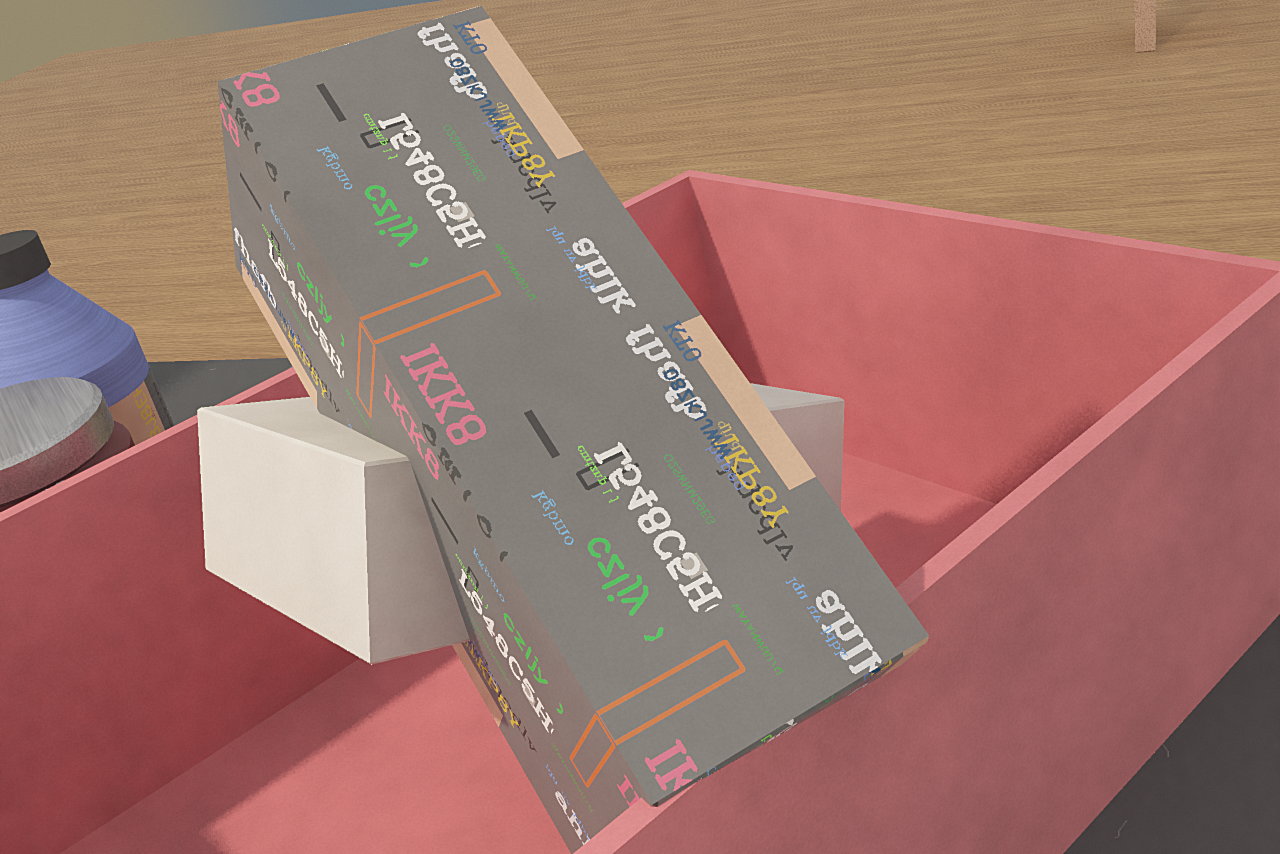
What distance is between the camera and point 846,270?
20.17 inches

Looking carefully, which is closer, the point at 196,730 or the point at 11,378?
the point at 196,730

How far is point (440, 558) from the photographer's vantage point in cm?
30.3

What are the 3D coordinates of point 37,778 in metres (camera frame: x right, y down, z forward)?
(-0.197, 0.115, 0.431)

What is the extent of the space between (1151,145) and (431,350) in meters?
2.472

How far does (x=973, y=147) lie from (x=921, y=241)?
7.586 ft

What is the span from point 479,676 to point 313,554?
4.9 cm

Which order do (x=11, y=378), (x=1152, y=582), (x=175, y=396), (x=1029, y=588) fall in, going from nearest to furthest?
(x=1029, y=588) < (x=1152, y=582) < (x=11, y=378) < (x=175, y=396)

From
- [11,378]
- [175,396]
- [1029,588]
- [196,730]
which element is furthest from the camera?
[175,396]

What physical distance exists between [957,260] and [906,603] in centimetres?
21.6

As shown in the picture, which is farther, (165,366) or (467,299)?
(165,366)

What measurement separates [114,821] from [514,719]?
22.0 cm

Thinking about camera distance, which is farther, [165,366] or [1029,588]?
[165,366]

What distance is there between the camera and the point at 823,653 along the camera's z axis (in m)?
0.267

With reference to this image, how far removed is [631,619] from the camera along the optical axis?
0.262 m

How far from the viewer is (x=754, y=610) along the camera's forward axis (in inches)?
10.58

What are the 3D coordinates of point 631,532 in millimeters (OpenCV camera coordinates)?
(-2, 22, 272)

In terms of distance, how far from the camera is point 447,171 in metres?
0.307

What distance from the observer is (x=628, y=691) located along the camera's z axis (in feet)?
0.837

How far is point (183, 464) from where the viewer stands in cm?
43.8

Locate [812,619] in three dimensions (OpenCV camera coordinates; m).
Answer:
(0.035, 0.039, 0.271)

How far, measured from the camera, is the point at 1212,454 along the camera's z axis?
0.367 m

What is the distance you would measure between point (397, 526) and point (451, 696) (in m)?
0.195
